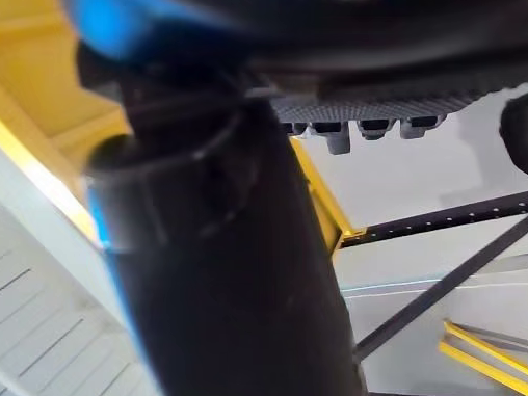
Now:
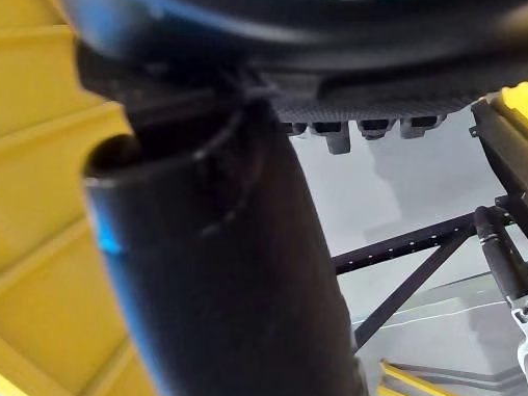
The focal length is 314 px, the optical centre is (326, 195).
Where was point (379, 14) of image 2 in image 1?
on the gripper
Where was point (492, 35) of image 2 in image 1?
on the gripper
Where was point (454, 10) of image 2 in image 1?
on the gripper
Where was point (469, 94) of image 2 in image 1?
on the gripper
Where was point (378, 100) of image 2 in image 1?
on the gripper
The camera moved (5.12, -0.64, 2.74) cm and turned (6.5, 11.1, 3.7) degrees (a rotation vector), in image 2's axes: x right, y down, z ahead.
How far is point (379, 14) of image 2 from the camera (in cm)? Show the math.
Same point in image 1: it moves with the camera, so can't triangulate
Estimated depth ≈ 4.7 cm
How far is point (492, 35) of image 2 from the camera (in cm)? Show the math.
Same point in image 1: it moves with the camera, so can't triangulate
Estimated depth ≈ 5.0 cm
